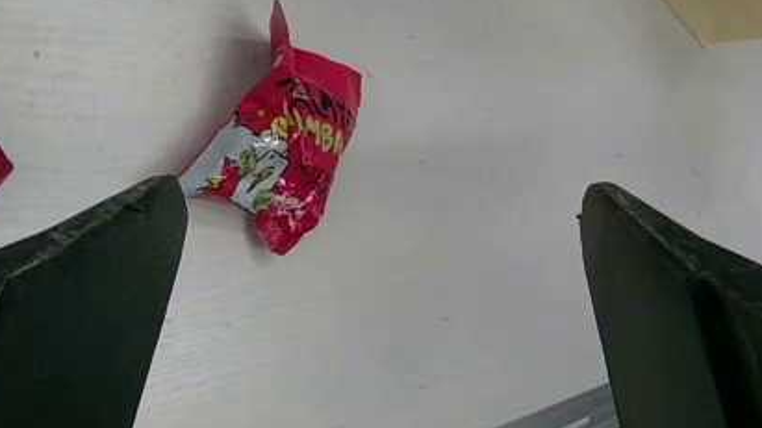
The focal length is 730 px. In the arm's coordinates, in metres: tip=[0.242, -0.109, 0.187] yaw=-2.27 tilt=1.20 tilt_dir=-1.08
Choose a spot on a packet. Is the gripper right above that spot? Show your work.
Packet: pixel (273, 162)
Where the gripper would land: (75, 211)
Gap right in the image ≈ 0.069 m
Gap up in the image ≈ 0.022 m
Image right, in the arm's axes = (cos(yaw), sin(yaw)) = (cos(-2.27), sin(-2.27)) = (-0.644, -0.765)
Image up, in the arm's axes = (-sin(yaw), cos(yaw)) = (0.765, -0.644)
Move = gap right * image right + gap up * image up = 0.069 * (-0.644, -0.765) + 0.022 * (0.765, -0.644) = (-0.028, -0.067) m
Goal = tip + move = (0.242, -0.109) + (-0.028, -0.067) = (0.214, -0.176) m
Length of the move = sqrt((-0.028)^2 + (-0.067)^2) = 0.073 m
Lined up (within 0.02 m)? 0.073 >= 0.02, so no
